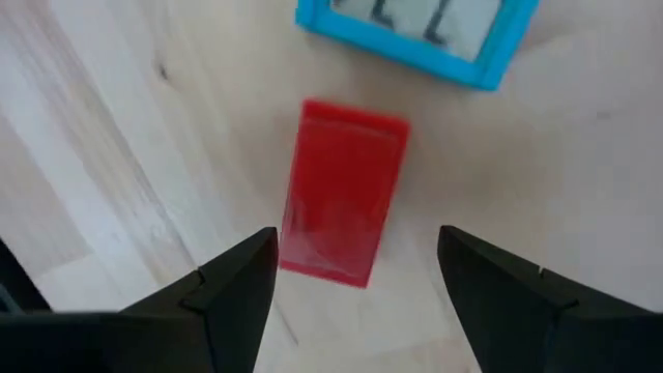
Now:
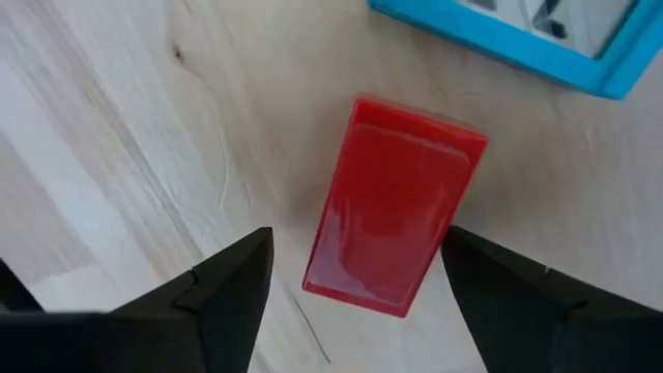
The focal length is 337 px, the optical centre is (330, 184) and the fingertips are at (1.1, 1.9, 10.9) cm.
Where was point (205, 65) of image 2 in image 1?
[184, 80]
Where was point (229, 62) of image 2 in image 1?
[202, 77]
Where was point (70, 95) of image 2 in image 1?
[76, 108]
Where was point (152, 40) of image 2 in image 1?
[142, 61]
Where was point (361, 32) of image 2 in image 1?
[301, 48]
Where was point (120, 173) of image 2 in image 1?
[117, 176]
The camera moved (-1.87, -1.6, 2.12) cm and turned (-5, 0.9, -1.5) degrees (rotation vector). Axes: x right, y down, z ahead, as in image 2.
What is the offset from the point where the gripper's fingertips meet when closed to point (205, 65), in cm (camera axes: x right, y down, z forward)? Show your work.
Same point in image 1: (184, 80)
Lens distortion: small
With the camera's turn undone = (184, 80) rotated by (5, -0.9, 1.5) degrees = (176, 42)
Disparity in x = 176 − 205 = -29 px
Pixels from centre = 176 − 330 = -154 px
Depth = (focal length × move right − pixels from centre × move ahead) ÷ disparity = (337 × (-1.87) − (-154) × 2.12) ÷ (-29) = (-630.19 − (-326.48)) ÷ (-29) = -303.71 ÷ (-29) = 10.5 cm
Right of the camera = (x − centre x) × depth ÷ focal length = (205 − 330) × 10.5 ÷ 337 = -3.9 cm
Down from the camera = (y − centre y) × depth ÷ focal length = (65 − 184) × 10.5 ÷ 337 = -3.7 cm
Offset = (right, down, depth) − fingertips = (-3.9, -3.7, 10.5) − (1.1, 1.9, 10.9) = (-5.0, -5.6, -0.4) cm
Between the fingers? no
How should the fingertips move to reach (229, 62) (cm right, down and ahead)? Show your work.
Same point in image 1: (202, 77)
Lens distortion: small
With the camera's turn undone = (202, 77) rotated by (5, -0.9, 1.5) degrees = (195, 39)
Disparity in x = 195 − 229 = -34 px
Pixels from centre = 195 − 330 = -135 px
Depth = (focal length × move right − pixels from centre × move ahead) ÷ disparity = (337 × (-1.87) − (-135) × 2.12) ÷ (-34) = (-630.19 − (-286.2)) ÷ (-34) = -343.99 ÷ (-34) = 10.1 cm
Right of the camera = (x − centre x) × depth ÷ focal length = (229 − 330) × 10.1 ÷ 337 = -3.0 cm
Down from the camera = (y − centre y) × depth ÷ focal length = (62 − 184) × 10.1 ÷ 337 = -3.7 cm
Offset = (right, down, depth) − fingertips = (-3.0, -3.7, 10.1) − (1.1, 1.9, 10.9) = (-4.1, -5.6, -0.8) cm
Between the fingers? no
